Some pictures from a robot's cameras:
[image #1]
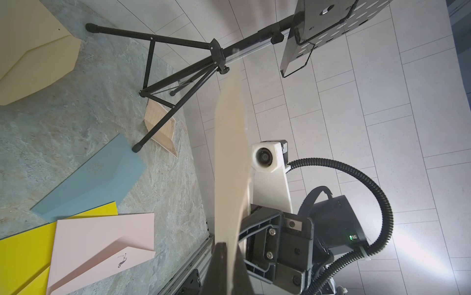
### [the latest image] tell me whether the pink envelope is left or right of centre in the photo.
left

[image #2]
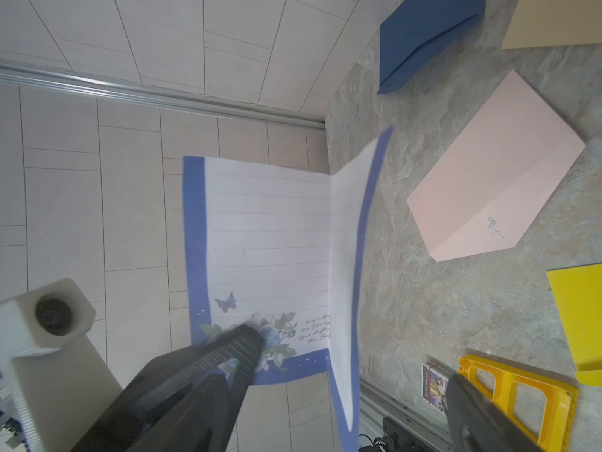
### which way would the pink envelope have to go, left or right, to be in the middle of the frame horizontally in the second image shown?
left

